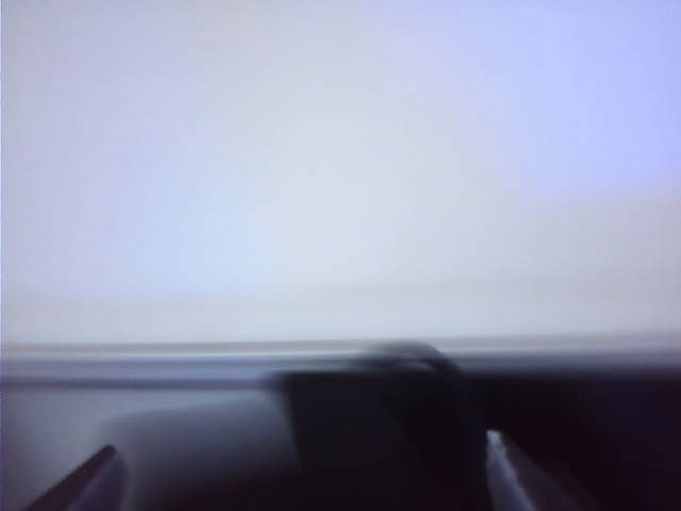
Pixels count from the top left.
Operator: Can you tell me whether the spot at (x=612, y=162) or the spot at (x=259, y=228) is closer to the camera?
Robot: spot at (x=612, y=162)
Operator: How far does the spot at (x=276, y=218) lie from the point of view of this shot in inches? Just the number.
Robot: 20.6
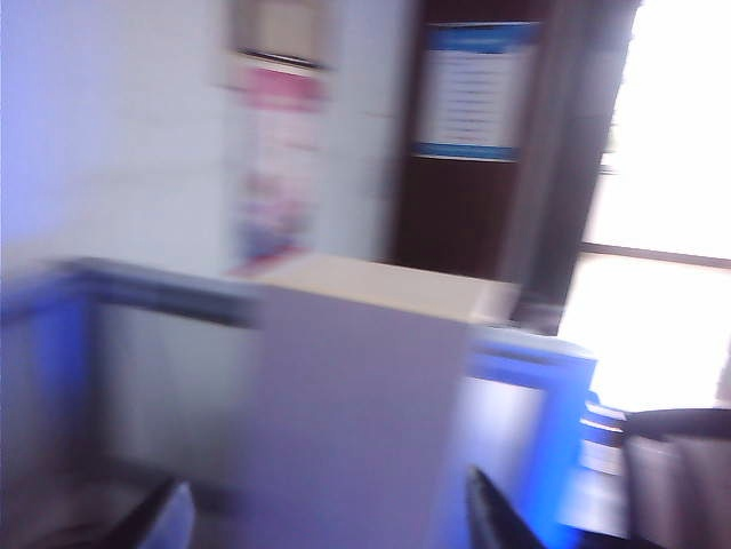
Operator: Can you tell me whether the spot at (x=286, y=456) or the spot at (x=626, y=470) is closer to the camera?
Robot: spot at (x=286, y=456)
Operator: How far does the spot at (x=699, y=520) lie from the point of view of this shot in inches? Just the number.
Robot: 30.4
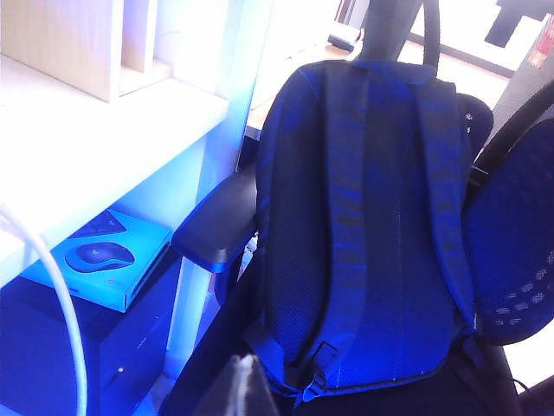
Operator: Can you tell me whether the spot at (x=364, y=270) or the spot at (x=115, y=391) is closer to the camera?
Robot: spot at (x=364, y=270)
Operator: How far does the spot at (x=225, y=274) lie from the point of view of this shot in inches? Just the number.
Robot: 26.4
